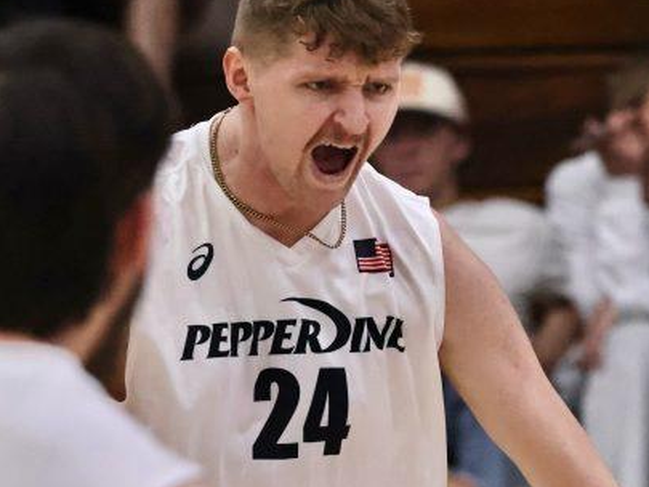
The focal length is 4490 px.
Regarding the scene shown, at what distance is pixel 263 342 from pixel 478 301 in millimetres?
449

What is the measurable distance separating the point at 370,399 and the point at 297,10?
0.78 meters

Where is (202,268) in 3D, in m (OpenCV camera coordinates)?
(-0.23, 0.05, 8.36)

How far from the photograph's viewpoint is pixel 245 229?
8.42 m

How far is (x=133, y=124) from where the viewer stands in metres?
4.83

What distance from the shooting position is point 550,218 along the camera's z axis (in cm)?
1567

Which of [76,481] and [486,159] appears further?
[486,159]

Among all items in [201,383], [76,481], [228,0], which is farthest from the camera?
[228,0]

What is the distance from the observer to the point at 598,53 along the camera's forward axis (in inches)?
706

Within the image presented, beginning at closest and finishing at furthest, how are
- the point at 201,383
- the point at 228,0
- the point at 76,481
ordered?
the point at 76,481
the point at 201,383
the point at 228,0

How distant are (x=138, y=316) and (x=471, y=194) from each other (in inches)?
348

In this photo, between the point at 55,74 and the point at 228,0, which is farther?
the point at 228,0

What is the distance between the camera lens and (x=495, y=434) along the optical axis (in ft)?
27.8

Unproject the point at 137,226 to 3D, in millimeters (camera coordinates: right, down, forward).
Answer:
(-204, -18, 4882)

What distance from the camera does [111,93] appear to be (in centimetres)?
483

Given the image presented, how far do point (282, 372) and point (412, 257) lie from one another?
0.38 m

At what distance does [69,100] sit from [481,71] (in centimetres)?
1257

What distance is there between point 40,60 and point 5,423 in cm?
43

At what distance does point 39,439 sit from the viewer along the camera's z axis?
15.2 ft

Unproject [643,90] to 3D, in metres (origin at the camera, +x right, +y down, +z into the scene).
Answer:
(1.10, -0.53, 15.48)

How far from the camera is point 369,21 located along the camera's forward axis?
795 cm

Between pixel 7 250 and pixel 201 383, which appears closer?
pixel 7 250

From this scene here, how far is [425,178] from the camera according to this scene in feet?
49.5
